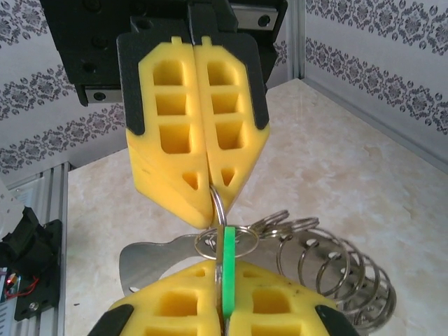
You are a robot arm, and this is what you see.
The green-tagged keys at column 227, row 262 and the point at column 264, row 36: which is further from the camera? The point at column 264, row 36 is the more distant one.
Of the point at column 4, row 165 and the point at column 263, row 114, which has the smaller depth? The point at column 263, row 114, it seems.
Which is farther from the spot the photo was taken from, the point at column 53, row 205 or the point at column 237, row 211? The point at column 53, row 205 is the farther one.
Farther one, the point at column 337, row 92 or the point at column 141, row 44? I think the point at column 337, row 92.
